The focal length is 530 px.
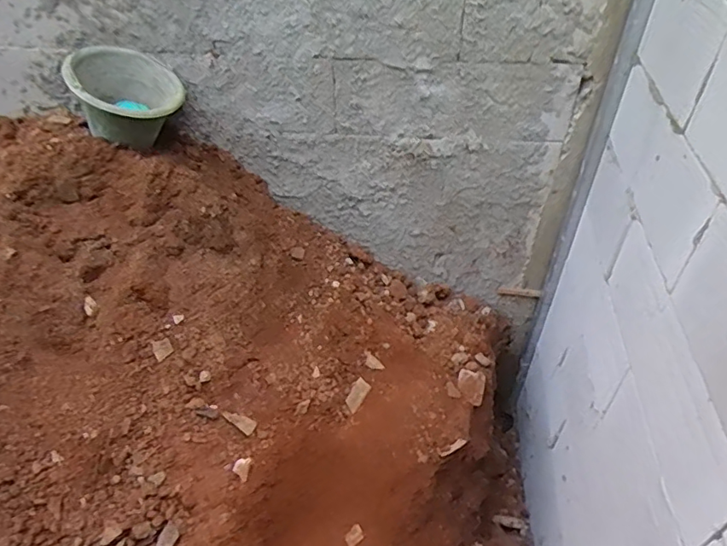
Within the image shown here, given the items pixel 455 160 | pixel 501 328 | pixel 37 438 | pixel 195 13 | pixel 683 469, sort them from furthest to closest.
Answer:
pixel 501 328 > pixel 455 160 > pixel 195 13 > pixel 37 438 > pixel 683 469

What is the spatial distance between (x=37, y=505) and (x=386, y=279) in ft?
3.541

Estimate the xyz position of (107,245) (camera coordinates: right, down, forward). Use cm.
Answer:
(-59.1, -6.4, 121.3)

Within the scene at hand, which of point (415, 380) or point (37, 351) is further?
point (415, 380)

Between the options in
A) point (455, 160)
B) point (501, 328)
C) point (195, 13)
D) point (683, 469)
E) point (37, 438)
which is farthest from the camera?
point (501, 328)

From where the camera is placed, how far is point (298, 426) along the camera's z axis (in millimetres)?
1277

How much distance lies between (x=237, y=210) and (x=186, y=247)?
0.198 meters

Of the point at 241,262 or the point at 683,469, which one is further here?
the point at 241,262

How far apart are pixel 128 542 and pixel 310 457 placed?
423 millimetres

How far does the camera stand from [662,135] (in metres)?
1.016

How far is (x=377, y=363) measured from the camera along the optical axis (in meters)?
1.455

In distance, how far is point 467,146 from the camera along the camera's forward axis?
1451 mm

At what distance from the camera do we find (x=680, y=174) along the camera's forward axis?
932mm

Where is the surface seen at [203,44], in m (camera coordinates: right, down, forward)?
(-0.408, -0.582, 1.341)

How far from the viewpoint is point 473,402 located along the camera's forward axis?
1524 millimetres

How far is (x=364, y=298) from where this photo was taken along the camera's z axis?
1.570 m

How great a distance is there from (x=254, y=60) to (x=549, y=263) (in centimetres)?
105.9

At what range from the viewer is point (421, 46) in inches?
51.53

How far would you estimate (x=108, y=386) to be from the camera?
1206mm

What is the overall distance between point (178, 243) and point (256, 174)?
373 mm

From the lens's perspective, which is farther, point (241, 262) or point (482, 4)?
point (241, 262)

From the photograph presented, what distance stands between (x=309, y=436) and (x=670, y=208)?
3.036 feet

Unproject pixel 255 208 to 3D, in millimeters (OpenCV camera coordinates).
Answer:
(-310, -185, 1512)
